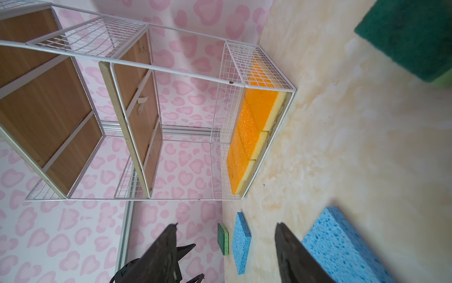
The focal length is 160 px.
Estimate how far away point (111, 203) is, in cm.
68.1
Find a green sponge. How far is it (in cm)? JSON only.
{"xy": [407, 27], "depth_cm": 10.0}
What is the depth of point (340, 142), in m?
0.163
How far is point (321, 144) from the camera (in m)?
0.186
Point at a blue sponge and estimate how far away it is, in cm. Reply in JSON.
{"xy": [242, 235], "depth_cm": 38.5}
